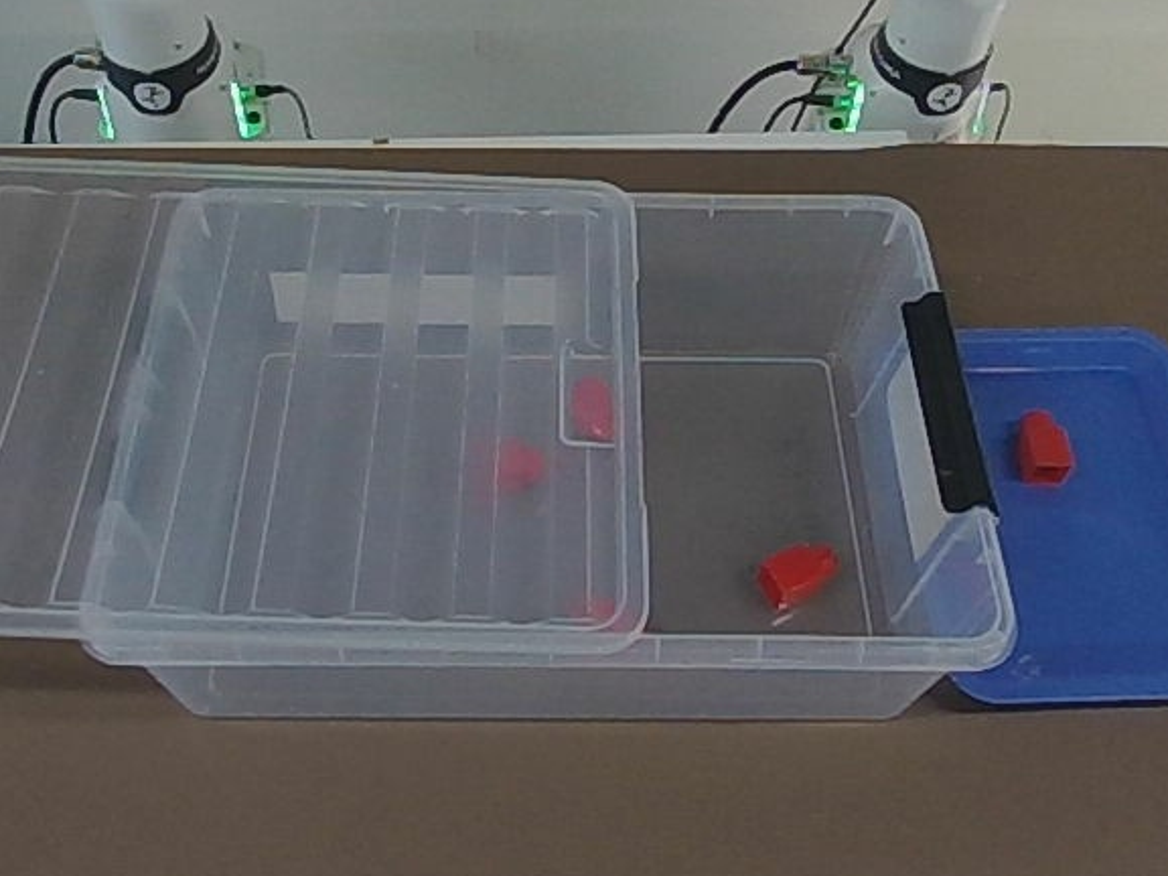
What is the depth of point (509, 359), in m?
0.875
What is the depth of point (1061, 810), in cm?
87.3
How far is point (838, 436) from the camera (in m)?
1.050
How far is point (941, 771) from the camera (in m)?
0.889
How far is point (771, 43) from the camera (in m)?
1.939
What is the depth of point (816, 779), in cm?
88.5
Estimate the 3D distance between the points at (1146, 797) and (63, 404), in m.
0.799
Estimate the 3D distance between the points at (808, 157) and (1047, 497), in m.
0.422
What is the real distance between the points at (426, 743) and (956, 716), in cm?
38.7
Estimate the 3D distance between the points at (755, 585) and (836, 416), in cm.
18.3
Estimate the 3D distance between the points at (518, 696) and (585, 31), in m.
1.274
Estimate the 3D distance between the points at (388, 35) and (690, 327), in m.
0.997
